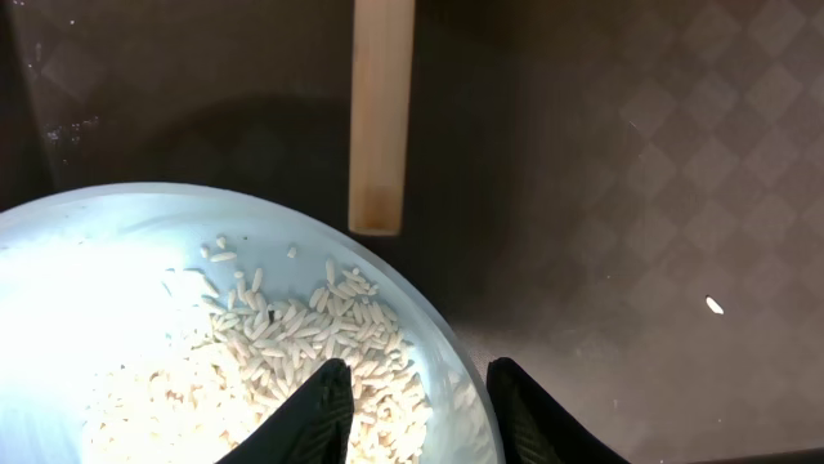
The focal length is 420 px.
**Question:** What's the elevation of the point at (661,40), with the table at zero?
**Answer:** 0.0 inches

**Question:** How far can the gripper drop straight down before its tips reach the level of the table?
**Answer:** 1.0 inches

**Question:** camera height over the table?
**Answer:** 4.5 inches

